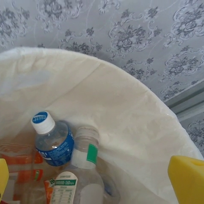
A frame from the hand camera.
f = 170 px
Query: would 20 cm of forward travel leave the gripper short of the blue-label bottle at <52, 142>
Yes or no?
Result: No.
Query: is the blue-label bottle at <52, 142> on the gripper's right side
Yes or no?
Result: No.
